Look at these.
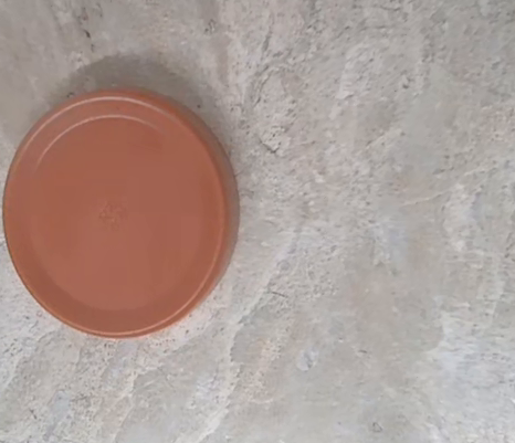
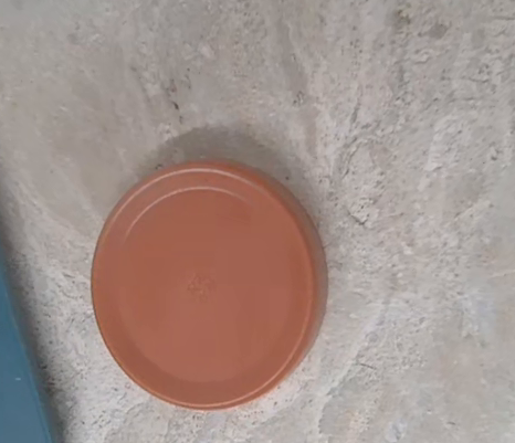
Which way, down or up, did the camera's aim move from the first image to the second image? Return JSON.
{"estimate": "up"}
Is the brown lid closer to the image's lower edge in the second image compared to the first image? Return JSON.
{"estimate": "yes"}
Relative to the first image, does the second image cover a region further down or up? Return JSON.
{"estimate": "up"}
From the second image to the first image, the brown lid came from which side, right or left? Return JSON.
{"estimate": "right"}
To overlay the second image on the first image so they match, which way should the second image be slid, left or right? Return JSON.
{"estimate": "left"}
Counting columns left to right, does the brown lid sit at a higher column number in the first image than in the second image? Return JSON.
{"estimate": "no"}
